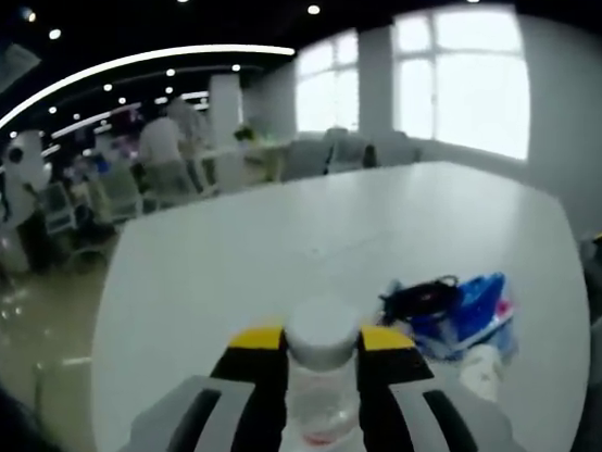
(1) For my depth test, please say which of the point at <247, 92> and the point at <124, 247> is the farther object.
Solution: point at <247, 92>
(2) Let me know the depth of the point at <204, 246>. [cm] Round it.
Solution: 52
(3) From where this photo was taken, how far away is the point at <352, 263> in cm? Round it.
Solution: 43
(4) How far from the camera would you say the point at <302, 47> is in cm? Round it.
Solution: 358
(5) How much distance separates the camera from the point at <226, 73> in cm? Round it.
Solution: 442
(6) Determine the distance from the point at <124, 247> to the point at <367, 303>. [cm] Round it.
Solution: 64
